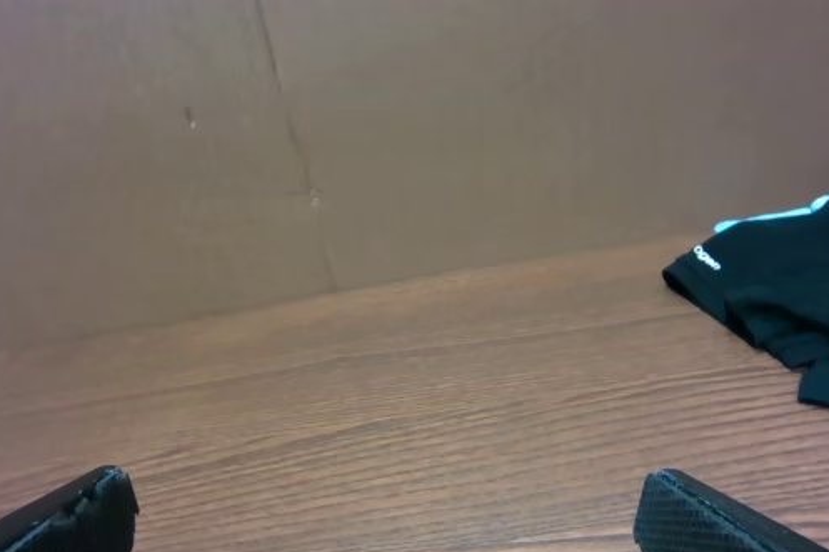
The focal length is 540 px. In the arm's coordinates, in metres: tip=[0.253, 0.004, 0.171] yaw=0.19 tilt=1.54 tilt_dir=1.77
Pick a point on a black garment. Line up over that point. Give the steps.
Black garment: pixel (808, 281)
Spot straight below the gripper: below the picture
Gap right in the picture ≈ 0.283 m
Gap up in the picture ≈ 0.293 m
Picture right, in the arm's axes = (cos(yaw), sin(yaw)) = (cos(0.19), sin(0.19)) = (0.982, 0.189)
Picture up, in the arm's axes = (-sin(yaw), cos(yaw)) = (-0.189, 0.982)
Move = gap right × picture right + gap up × picture up = 0.283 × (0.982, 0.189) + 0.293 × (-0.189, 0.982) = (0.223, 0.341) m
Goal = tip + move = (0.253, 0.004) + (0.223, 0.341) = (0.476, 0.345) m
Length of the move = √(0.223² + 0.341²) = 0.407 m
Lined up already (within 0.02 m)? 0.407 ≥ 0.02, so no
